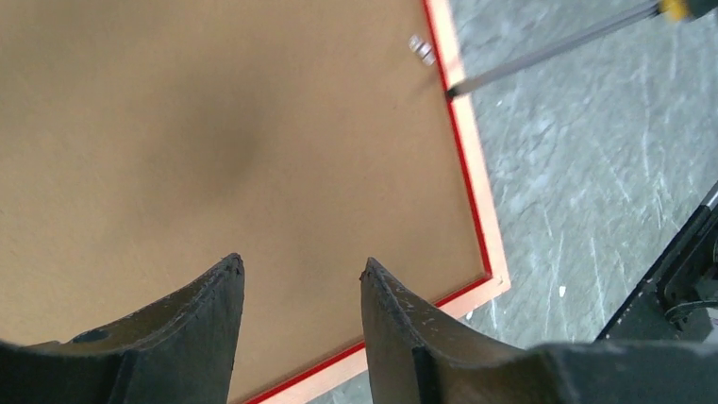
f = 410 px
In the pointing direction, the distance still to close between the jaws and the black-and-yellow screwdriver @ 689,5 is 7.5 cm.
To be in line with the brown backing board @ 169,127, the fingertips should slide 7.9 cm to the left.
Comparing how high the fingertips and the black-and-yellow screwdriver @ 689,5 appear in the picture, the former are lower.
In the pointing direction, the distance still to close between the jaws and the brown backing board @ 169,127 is 9.9 cm.
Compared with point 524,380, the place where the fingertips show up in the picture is higher.
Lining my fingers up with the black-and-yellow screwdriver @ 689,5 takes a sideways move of 14.1 cm to the right.
